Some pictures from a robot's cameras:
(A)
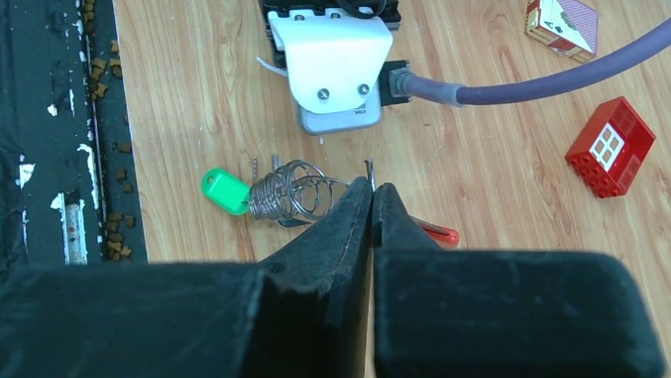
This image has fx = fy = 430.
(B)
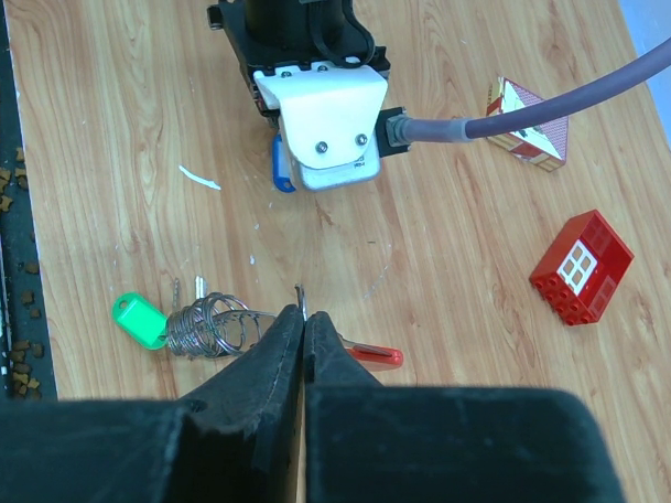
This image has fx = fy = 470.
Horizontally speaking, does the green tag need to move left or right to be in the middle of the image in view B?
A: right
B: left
A
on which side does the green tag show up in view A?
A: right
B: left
B
